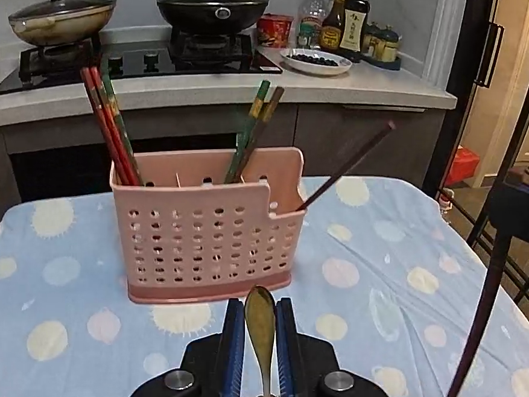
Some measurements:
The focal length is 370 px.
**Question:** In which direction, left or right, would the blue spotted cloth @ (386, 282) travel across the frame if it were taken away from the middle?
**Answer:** right

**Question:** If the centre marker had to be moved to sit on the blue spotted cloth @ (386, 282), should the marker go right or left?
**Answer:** right

